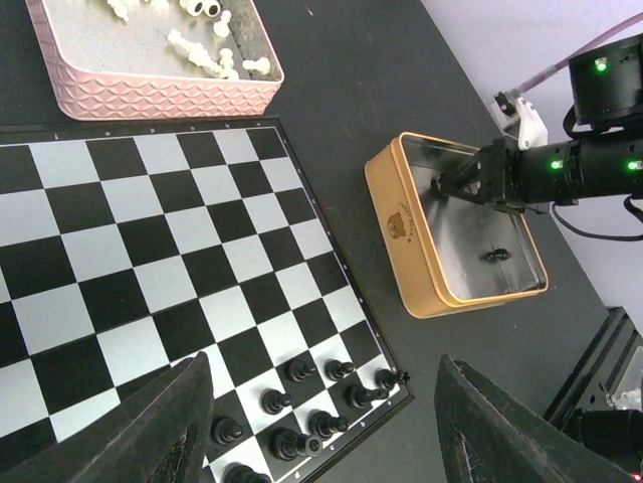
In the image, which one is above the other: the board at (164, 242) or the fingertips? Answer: the board at (164, 242)
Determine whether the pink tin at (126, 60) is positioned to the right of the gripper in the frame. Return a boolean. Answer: false
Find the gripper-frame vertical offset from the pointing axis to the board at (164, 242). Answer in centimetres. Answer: down: 4.2 cm
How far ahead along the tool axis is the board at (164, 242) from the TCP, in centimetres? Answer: around 16.6 cm
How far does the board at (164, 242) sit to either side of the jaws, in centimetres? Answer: left: 11.0 cm
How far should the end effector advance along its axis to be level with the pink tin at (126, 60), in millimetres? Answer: around 280 mm
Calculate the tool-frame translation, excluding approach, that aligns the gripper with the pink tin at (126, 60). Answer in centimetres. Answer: left: 16.7 cm / up: 6.9 cm
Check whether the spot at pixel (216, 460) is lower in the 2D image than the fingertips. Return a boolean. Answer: true
